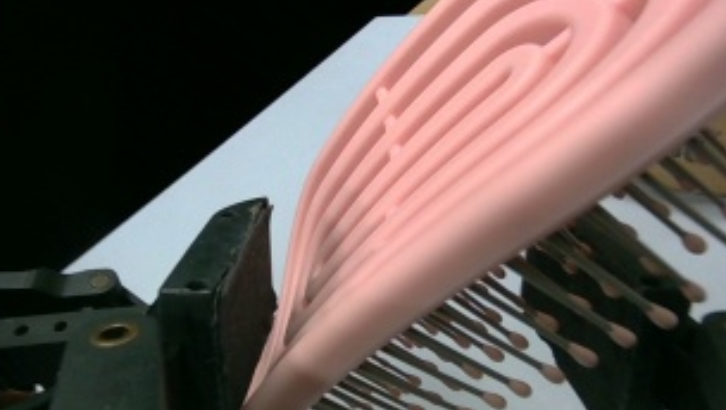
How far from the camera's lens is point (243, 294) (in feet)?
0.28

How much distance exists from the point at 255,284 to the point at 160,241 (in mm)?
393

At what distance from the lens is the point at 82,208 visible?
112.7 centimetres

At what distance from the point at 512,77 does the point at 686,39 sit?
0.02m

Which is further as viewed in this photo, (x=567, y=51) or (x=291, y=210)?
(x=291, y=210)

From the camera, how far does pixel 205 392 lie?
0.07 m

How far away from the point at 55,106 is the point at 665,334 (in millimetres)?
1185

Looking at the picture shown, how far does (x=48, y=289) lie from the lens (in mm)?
143

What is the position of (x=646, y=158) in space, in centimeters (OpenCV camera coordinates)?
(2.8, -0.5, 5.1)

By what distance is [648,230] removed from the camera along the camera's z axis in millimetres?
241

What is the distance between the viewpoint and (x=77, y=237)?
1.14m

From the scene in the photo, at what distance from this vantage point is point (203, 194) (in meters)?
0.48

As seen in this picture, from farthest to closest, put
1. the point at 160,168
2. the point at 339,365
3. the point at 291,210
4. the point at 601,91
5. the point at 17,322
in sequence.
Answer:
the point at 160,168 > the point at 291,210 > the point at 17,322 > the point at 339,365 > the point at 601,91

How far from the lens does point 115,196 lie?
3.830 feet

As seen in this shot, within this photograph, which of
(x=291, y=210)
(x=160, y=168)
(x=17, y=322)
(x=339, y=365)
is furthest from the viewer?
(x=160, y=168)

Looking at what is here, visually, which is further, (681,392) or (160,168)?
(160,168)

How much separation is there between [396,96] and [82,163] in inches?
46.05

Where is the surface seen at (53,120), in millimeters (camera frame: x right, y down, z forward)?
(-627, -172, 1035)

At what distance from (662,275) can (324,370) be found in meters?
0.05

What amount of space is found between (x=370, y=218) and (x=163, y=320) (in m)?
0.04

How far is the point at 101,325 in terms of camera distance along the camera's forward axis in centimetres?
7.1

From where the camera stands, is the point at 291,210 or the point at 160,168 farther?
the point at 160,168

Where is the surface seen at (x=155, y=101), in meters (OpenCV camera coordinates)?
(-0.469, -0.235, 1.164)
